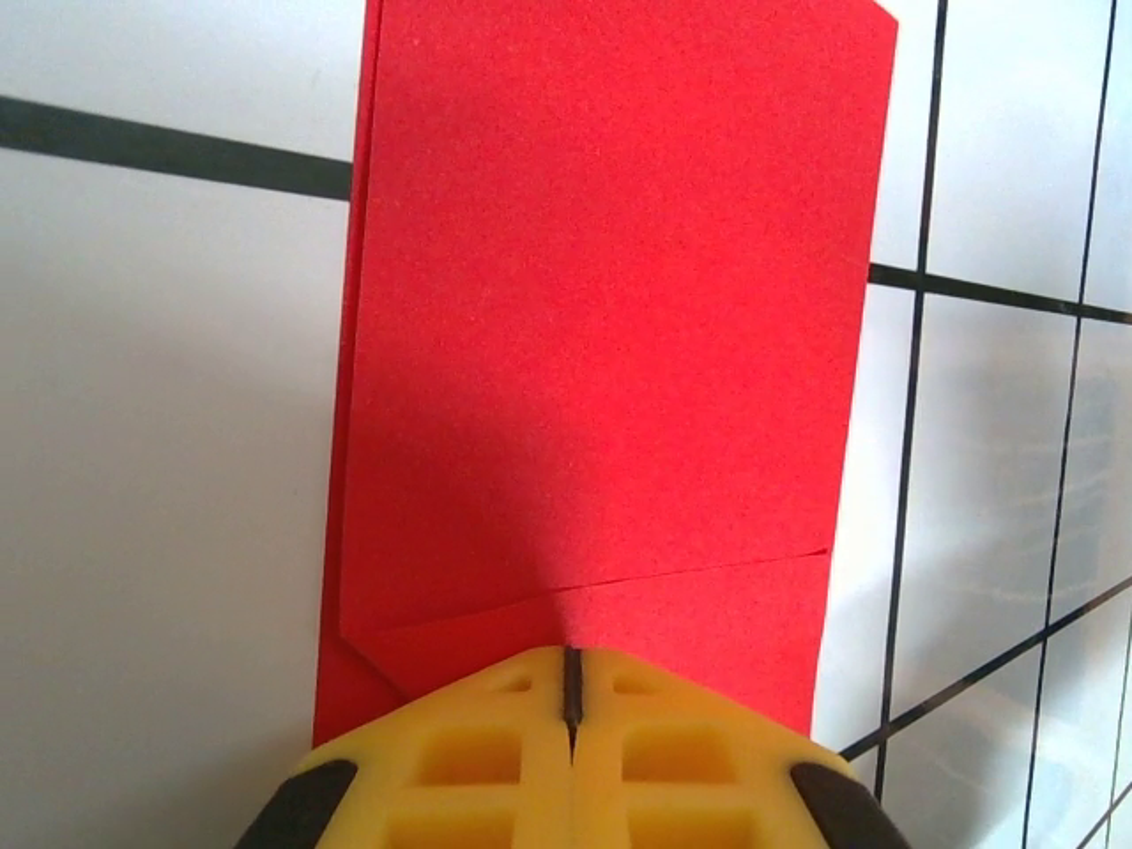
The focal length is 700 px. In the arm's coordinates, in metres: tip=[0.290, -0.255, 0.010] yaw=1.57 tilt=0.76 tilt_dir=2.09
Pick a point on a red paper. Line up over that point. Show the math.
Red paper: pixel (614, 211)
Where the gripper would land: (559, 675)
Error right in the picture ≈ 0.009 m
Error up in the picture ≈ 0.063 m
Picture right, in the arm's axes = (cos(yaw), sin(yaw)) = (cos(1.57), sin(1.57)) = (0.001, 1.000)
Picture up, in the arm's axes = (-sin(yaw), cos(yaw)) = (-1.000, 0.001)
Move = error right * picture right + error up * picture up = 0.009 * (0.001, 1.000) + 0.063 * (-1.000, 0.001) = (-0.063, 0.009) m
Target = tip + move = (0.290, -0.255) + (-0.063, 0.009) = (0.227, -0.246) m
Distance to move = sqrt((-0.063)^2 + 0.009^2) = 0.064 m
Already lined up (within 0.02 m)? 0.064 >= 0.02, so no
